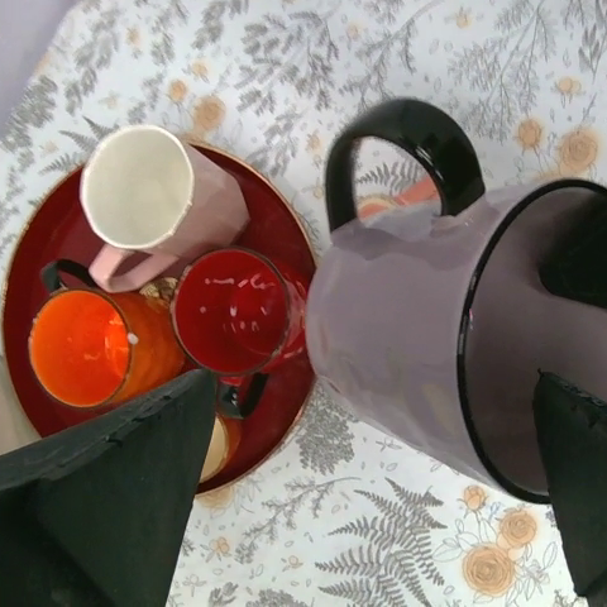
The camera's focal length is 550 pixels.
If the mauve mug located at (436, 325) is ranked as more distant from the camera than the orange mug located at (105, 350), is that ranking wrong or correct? wrong
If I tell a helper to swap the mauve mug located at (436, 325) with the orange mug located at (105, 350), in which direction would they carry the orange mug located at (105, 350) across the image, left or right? right
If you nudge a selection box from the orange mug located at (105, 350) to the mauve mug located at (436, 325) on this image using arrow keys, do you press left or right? right
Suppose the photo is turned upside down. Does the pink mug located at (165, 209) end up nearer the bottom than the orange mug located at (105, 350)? yes
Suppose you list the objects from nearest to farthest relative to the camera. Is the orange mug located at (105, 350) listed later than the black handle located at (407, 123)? yes
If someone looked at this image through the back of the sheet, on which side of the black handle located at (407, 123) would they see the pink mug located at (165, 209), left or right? right
